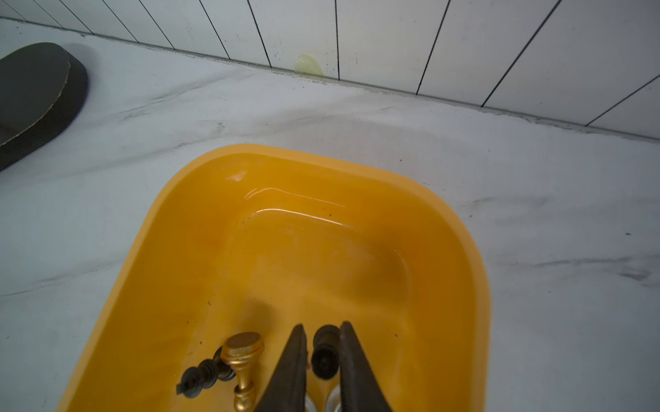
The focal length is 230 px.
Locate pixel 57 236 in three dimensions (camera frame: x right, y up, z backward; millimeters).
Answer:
(-233, -25, -204)

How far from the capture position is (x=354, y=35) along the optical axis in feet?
0.609

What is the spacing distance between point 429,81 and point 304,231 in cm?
15.9

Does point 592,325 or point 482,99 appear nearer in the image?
point 592,325

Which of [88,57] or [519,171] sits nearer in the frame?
[519,171]

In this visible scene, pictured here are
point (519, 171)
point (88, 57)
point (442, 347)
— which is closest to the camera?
point (442, 347)

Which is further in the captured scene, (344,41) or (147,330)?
(344,41)

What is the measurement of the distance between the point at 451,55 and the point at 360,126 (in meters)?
0.080

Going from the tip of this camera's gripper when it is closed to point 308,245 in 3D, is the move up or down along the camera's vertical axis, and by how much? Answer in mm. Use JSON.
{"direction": "up", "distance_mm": 23}

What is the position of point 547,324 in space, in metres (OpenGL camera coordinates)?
(0.140, -0.069, -0.143)

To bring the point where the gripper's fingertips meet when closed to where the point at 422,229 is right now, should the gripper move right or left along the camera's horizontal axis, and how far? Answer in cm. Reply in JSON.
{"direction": "right", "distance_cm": 5.4}

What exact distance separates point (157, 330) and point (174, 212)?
0.067 metres

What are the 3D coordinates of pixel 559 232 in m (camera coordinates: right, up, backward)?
(0.162, -0.017, -0.157)

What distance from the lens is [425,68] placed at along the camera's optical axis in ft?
0.618

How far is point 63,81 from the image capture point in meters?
0.232

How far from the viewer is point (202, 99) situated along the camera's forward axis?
0.758 feet

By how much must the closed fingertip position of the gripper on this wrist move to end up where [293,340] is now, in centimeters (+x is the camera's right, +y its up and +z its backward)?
(-1.1, 0.5, 1.2)

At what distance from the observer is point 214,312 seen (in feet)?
0.543

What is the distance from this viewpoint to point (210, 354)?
15.8 cm

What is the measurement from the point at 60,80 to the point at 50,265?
173mm

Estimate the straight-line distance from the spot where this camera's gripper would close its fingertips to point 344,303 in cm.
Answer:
6.6

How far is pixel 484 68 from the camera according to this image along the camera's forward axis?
6.77 inches

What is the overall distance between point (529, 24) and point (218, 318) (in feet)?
0.886

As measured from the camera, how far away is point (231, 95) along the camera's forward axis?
22.8cm

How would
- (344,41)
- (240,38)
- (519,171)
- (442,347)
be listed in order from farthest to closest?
(240,38) > (344,41) > (519,171) > (442,347)

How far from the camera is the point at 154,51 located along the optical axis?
259 millimetres

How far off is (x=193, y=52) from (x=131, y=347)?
0.908ft
